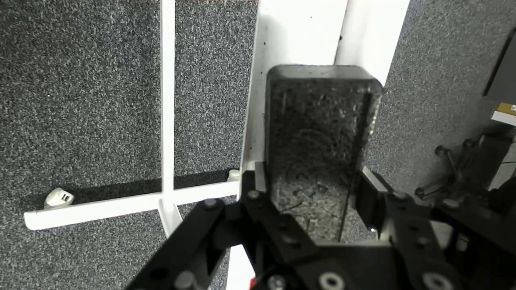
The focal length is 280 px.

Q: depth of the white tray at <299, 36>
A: about 16 centimetres
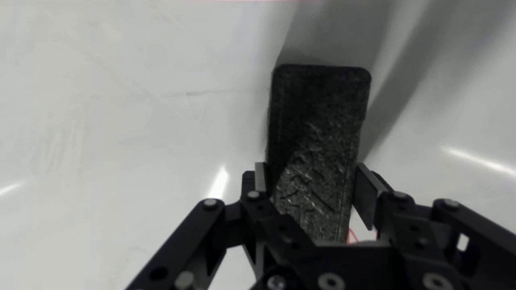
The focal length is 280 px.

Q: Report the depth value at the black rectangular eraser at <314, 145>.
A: about 15 centimetres
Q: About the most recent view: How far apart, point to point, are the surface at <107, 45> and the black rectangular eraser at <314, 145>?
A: about 13 centimetres
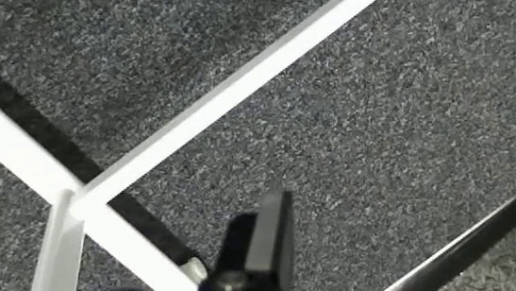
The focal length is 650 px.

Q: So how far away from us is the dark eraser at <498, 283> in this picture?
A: about 36 centimetres
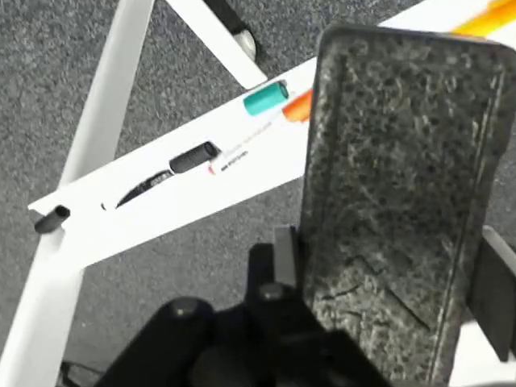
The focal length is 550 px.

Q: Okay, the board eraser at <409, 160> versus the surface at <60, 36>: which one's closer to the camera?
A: the board eraser at <409, 160>
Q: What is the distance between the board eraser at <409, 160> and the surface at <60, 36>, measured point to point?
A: about 133 centimetres
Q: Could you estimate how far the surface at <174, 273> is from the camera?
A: about 216 centimetres
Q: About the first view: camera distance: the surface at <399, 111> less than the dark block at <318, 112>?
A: nope
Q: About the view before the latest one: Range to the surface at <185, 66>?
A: about 113 centimetres
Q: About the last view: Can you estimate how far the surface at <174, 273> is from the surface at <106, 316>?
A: about 49 centimetres
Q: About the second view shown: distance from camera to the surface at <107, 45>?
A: about 16 centimetres
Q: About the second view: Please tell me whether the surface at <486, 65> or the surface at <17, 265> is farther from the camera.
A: the surface at <17, 265>
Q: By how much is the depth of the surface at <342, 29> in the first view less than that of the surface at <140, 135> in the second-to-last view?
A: 100 centimetres
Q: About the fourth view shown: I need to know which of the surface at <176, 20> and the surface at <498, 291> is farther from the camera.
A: the surface at <176, 20>
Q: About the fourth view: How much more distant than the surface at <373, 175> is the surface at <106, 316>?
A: about 229 centimetres
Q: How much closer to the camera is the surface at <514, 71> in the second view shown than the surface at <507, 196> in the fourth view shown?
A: 162 centimetres
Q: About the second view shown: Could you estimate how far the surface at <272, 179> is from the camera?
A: about 16 centimetres
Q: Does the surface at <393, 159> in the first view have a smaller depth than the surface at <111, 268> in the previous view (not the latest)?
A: nope
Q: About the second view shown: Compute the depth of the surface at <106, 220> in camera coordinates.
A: about 19 centimetres
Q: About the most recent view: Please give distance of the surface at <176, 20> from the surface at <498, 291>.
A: about 125 centimetres
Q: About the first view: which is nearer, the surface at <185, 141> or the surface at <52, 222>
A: the surface at <52, 222>
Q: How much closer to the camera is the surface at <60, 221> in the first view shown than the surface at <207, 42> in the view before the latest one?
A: 30 centimetres
